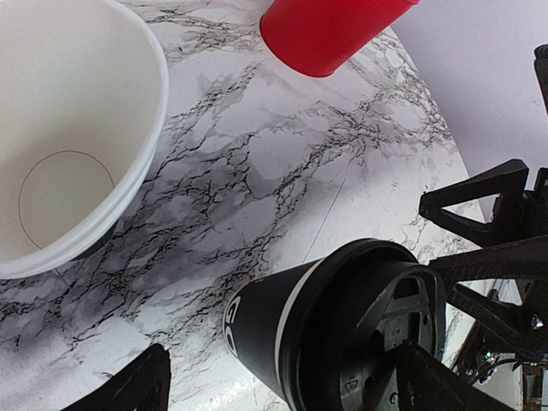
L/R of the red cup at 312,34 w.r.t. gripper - Right.
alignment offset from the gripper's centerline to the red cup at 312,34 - Right by 30 mm / up by 139 mm.
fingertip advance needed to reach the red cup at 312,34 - 219 mm.
